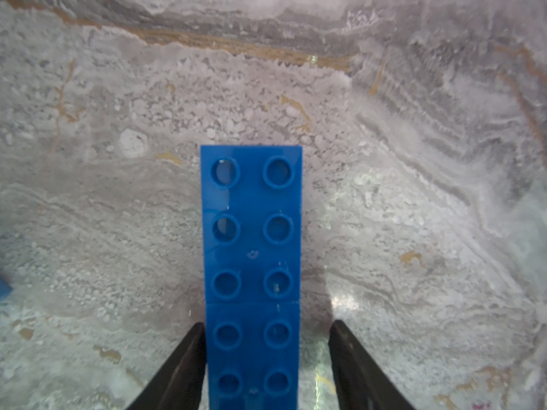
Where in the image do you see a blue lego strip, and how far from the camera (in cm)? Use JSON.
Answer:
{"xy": [251, 248], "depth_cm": 7.3}

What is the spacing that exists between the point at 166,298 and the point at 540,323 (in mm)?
167

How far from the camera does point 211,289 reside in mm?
74

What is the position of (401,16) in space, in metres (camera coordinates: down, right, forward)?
(-0.067, 0.048, 0.086)

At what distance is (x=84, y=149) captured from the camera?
0.085 meters

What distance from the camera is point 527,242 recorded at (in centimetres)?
10.2

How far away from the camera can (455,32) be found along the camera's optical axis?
0.089 meters

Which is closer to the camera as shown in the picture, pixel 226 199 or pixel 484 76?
pixel 226 199

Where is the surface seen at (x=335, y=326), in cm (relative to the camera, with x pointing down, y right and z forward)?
(4.4, 2.4, 9.1)

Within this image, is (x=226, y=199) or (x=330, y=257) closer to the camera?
(x=226, y=199)

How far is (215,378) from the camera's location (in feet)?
0.256

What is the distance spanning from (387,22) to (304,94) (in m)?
0.040

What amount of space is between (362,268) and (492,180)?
0.064 metres

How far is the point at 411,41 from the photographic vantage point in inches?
3.46

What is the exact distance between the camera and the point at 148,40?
8.2 cm

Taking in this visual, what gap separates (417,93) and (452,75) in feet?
0.050

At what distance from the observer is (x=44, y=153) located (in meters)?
0.084
